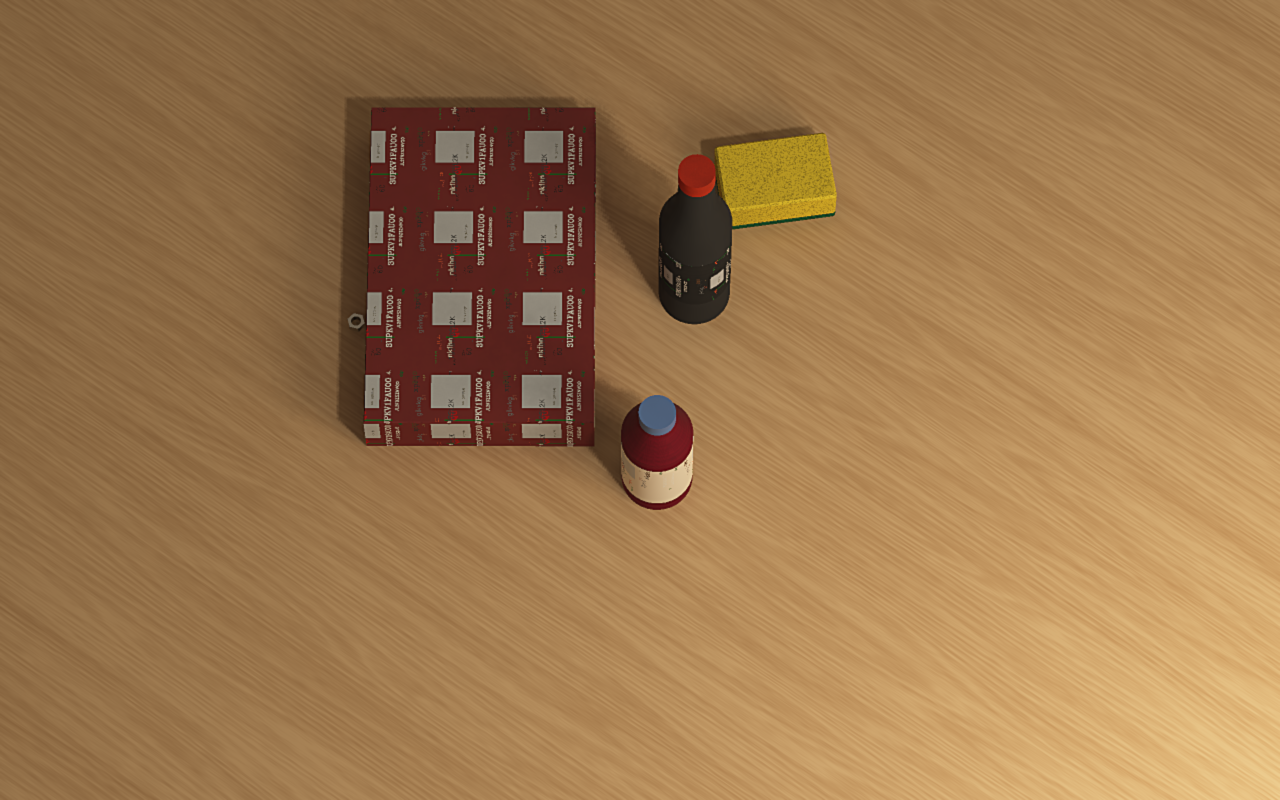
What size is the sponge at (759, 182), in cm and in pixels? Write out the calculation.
True size ≈ 9.7 cm
Edge pixels: (718, 188), (832, 173)
Size in pixels = √((832 − 718)² + (188 − 173)²) = 115 px
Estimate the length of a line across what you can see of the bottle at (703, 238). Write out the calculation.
True size ≈ 5.9 cm
Edge pixels: (659, 238), (731, 238)
Size in pixels = 731 − 659 = 72 px
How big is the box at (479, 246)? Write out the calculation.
True size ≈ 29.6 cm
Edge pixels: (479, 107), (479, 445)
Size in pixels = 445 − 107 = 338 px
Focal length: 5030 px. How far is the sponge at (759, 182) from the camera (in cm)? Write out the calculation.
Depth = focal length × true size ÷ size in pixels = 5030 × 9.7 ÷ 115 = 424.3 cm
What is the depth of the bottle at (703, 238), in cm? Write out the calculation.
Depth = focal length × true size ÷ size in pixels = 5030 × 5.9 ÷ 72 = 412.2 cm
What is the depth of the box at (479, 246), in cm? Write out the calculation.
Depth = focal length × true size ÷ size in pixels = 5030 × 29.6 ÷ 338 = 440.5 cm
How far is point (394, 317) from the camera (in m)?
4.16
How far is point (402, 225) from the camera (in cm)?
419.6
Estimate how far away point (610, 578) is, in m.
4.12
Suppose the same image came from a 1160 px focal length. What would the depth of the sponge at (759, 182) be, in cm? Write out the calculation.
Depth = focal length × true size ÷ size in pixels = 1160 × 9.7 ÷ 115 = 97.8 cm
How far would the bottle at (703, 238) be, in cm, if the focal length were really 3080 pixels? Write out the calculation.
Depth = focal length × true size ÷ size in pixels = 3080 × 5.9 ÷ 72 = 252.4 cm
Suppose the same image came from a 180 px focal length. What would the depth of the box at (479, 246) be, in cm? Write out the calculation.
Depth = focal length × true size ÷ size in pixels = 180 × 29.6 ÷ 338 = 15.8 cm
